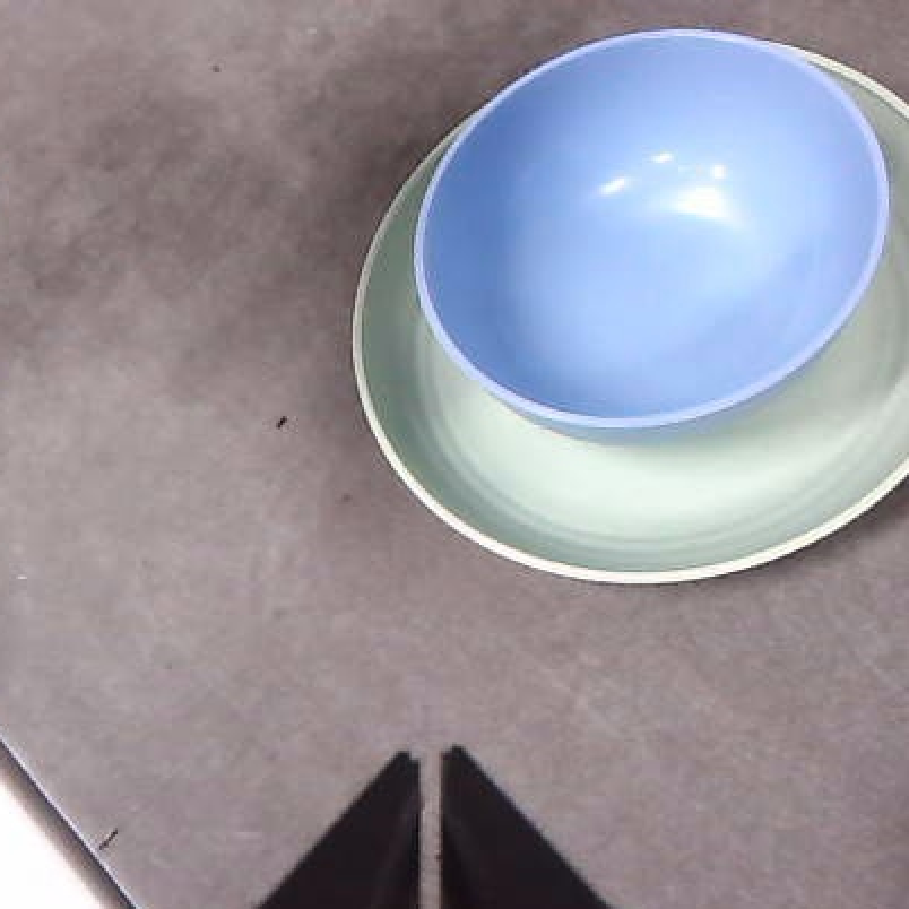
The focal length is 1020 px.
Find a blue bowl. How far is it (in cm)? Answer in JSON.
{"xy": [650, 227], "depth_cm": 35.4}
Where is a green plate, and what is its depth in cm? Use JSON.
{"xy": [740, 487], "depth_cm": 32.0}
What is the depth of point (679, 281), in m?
0.35
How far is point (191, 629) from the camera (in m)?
0.36
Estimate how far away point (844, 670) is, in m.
0.30
